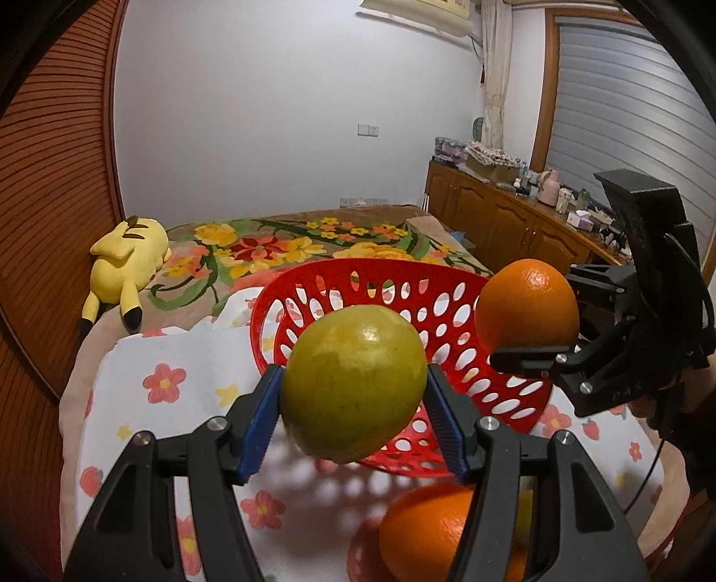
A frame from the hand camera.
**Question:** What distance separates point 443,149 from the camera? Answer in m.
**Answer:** approximately 1.93 m

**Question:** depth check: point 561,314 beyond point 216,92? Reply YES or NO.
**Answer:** NO

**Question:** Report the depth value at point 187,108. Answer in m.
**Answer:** approximately 1.26 m

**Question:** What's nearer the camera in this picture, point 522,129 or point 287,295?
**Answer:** point 287,295

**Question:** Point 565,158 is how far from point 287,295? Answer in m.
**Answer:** approximately 2.08 m

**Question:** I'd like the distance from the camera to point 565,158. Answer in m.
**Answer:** approximately 1.30 m

